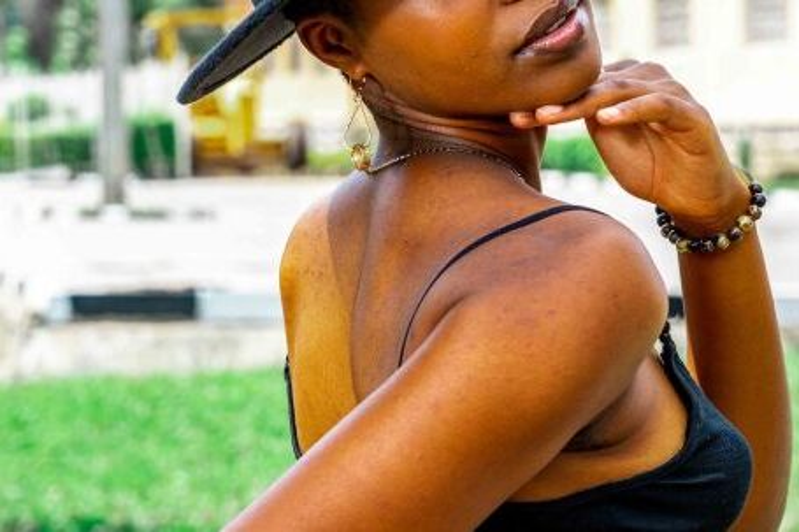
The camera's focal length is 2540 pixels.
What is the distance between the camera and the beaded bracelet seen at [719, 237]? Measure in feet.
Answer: 5.8 feet
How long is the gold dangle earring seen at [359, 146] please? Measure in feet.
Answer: 0.2 feet
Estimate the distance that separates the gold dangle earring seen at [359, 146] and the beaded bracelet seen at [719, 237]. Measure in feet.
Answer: 0.9 feet
